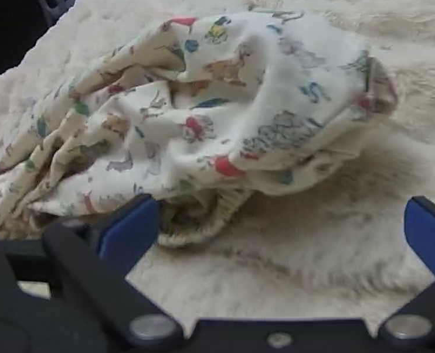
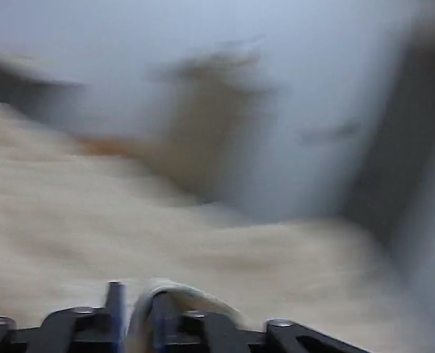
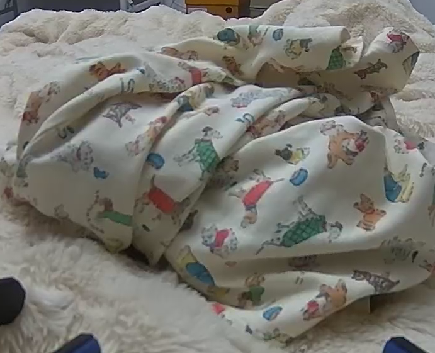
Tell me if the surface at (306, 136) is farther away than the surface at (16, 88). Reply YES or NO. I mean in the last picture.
NO

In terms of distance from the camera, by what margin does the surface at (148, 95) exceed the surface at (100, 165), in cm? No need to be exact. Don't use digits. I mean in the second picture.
One hundred one centimetres

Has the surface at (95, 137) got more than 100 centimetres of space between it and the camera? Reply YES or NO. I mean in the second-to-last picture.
YES

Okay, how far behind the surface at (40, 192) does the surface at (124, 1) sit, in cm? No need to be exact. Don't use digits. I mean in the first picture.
Seventy-two centimetres

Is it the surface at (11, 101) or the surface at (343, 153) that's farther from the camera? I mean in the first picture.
The surface at (11, 101)

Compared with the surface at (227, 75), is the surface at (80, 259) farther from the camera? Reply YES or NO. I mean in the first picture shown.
NO

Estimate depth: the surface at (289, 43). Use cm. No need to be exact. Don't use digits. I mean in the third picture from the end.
Nineteen centimetres

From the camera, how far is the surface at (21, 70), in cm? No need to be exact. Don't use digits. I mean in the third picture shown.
Ninety-nine centimetres

